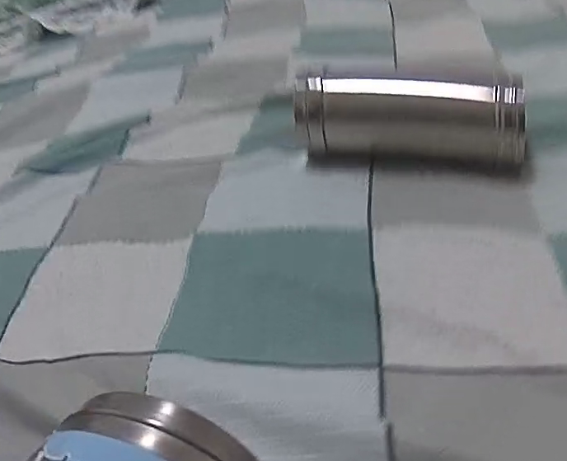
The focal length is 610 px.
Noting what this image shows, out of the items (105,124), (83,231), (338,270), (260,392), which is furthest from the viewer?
(105,124)

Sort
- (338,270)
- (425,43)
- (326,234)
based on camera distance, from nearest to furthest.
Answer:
(338,270)
(326,234)
(425,43)

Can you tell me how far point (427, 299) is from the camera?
0.963ft

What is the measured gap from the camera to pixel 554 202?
35.5cm

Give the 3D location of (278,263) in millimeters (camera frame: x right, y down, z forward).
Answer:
(-3, 18, 333)

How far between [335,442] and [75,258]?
0.220 metres

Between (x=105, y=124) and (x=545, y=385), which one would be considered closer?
(x=545, y=385)

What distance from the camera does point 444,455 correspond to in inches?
8.28

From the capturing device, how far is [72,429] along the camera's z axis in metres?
0.158

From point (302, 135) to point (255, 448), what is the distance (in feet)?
0.802

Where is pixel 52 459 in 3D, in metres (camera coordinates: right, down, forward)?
(-0.061, 0.060, 0.147)

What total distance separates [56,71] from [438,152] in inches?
20.44

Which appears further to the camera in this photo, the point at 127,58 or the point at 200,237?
the point at 127,58

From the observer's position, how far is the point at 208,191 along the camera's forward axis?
412 millimetres

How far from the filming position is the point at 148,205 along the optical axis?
0.409m

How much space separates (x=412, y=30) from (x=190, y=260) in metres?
0.429

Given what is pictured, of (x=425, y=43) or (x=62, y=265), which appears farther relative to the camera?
(x=425, y=43)

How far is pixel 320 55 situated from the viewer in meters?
0.603

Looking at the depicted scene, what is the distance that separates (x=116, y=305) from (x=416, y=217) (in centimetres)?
17.8

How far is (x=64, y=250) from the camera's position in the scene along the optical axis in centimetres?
38.0

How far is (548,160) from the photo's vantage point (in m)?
0.399

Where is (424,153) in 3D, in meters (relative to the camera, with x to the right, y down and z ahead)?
(0.095, -0.054, 0.406)

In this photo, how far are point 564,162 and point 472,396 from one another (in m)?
0.225
